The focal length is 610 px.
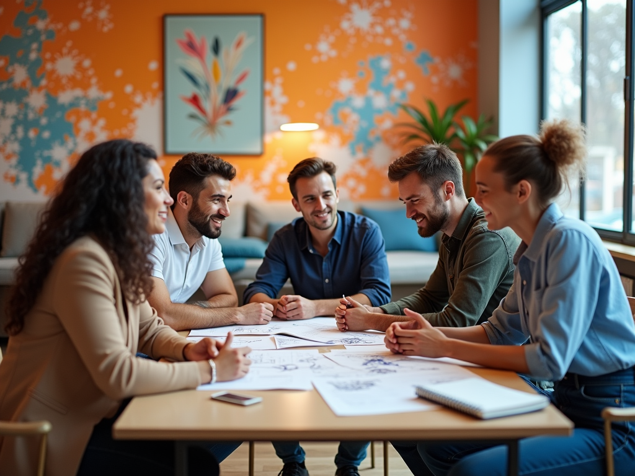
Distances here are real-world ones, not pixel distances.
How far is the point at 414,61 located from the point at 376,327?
4.14 m

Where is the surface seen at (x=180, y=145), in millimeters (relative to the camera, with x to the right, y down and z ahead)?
(-1250, -838, 5578)

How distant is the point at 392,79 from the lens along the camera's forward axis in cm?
560

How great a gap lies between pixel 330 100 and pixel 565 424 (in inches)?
188

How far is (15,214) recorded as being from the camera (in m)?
5.11

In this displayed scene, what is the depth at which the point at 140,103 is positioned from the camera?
5.57 meters

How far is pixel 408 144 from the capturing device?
568 cm

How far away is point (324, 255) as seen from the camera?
8.84 feet

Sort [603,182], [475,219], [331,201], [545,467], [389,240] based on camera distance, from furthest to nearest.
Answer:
[389,240], [603,182], [331,201], [475,219], [545,467]

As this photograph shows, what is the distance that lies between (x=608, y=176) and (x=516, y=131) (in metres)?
1.29

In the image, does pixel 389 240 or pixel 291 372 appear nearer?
pixel 291 372

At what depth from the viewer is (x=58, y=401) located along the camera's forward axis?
4.44ft

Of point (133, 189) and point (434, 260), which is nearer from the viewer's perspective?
point (133, 189)

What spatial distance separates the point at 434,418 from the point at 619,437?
1.74ft

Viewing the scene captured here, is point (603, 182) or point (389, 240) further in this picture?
point (389, 240)

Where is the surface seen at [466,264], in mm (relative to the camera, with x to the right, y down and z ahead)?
(480, 87, 1973)

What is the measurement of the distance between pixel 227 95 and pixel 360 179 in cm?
143

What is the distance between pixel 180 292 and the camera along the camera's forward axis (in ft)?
8.05

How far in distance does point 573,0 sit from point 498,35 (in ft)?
2.48

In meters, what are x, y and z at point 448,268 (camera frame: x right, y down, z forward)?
(0.47, 0.11, 2.19)

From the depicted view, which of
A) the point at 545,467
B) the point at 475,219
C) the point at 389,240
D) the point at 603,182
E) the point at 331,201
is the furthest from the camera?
the point at 389,240

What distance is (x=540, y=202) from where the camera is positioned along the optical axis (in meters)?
1.53

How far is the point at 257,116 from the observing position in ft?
18.3
